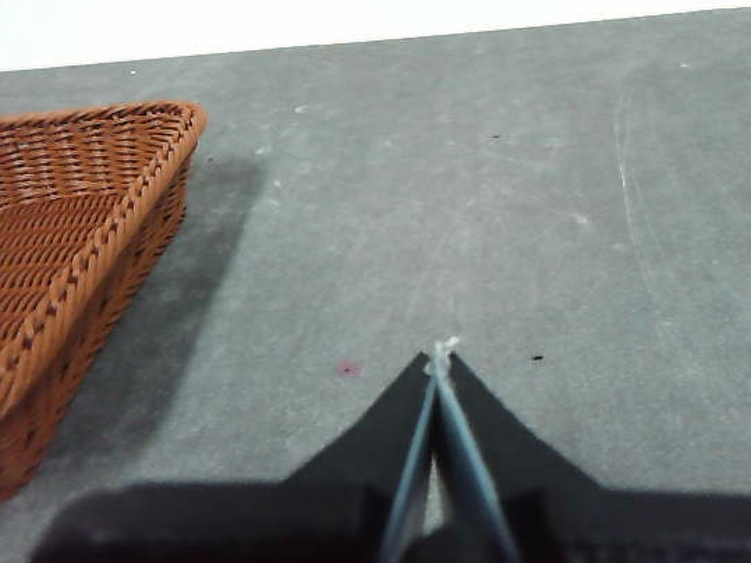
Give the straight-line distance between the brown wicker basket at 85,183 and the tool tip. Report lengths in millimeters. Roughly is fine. 377 mm
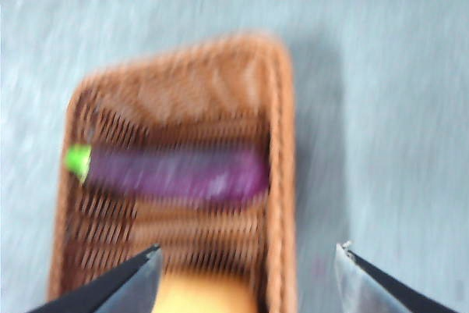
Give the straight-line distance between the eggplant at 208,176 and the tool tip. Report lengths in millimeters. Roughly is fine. 94 mm
